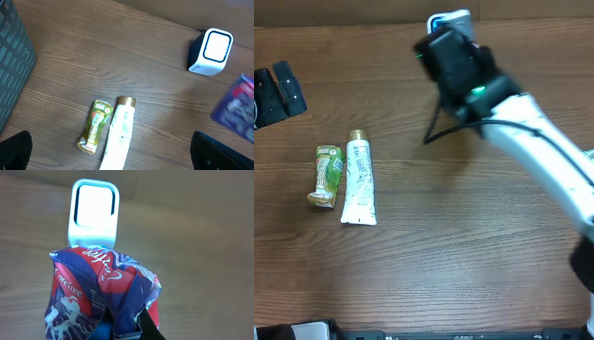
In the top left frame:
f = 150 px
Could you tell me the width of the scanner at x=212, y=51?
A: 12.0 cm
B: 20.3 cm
A
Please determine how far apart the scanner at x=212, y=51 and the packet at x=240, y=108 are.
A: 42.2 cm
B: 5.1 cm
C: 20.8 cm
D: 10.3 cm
C
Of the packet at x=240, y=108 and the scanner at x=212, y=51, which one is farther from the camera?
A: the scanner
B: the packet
A
